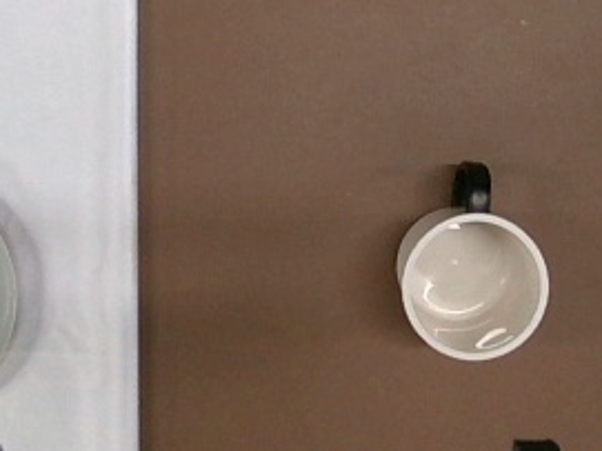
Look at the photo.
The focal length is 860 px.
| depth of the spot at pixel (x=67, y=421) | 66.4cm. |
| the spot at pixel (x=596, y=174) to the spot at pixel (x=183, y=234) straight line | 30.9cm. |
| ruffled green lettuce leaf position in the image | Not found. |
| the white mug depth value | 64.0cm. |
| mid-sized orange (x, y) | Not visible. |
